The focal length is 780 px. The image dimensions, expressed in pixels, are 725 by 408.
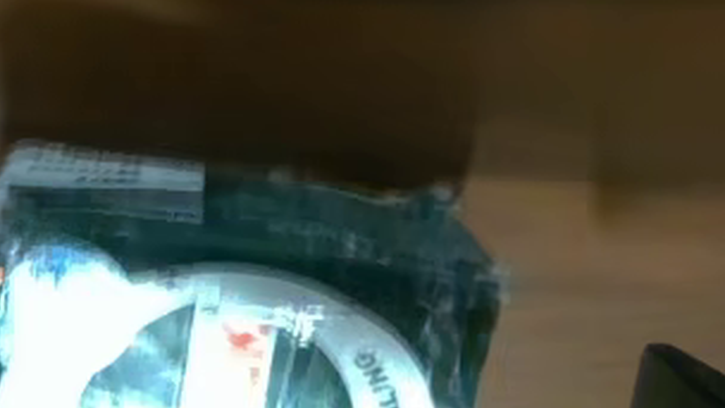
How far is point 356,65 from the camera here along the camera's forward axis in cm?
10.7

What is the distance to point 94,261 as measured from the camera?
0.075m

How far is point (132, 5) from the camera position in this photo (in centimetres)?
9.7

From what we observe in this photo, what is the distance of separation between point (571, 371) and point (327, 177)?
0.182ft

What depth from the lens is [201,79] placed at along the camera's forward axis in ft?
0.338

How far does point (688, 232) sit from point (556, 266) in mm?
22

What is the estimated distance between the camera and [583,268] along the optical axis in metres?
0.129

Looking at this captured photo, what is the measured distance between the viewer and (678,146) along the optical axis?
0.405 feet

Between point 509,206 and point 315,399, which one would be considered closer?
point 315,399

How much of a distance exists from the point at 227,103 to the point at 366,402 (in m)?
0.044

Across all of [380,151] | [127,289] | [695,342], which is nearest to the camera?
[127,289]

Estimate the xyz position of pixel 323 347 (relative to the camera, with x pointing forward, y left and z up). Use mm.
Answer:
(82, 4, -15)

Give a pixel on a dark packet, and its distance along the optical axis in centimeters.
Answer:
(232, 347), 8.0 centimeters

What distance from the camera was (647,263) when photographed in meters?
0.131

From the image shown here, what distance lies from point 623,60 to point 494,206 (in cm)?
2.8

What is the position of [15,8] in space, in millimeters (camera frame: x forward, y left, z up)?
(94, 45, 25)

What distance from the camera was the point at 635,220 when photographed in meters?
0.127

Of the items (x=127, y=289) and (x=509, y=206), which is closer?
(x=127, y=289)
